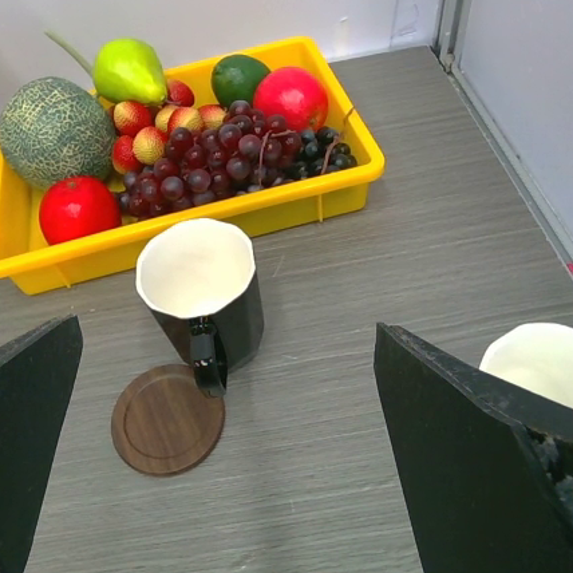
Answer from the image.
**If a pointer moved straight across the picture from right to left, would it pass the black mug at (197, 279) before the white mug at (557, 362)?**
no

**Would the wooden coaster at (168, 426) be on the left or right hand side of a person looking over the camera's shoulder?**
left

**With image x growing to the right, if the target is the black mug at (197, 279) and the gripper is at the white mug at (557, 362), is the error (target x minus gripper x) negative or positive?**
negative

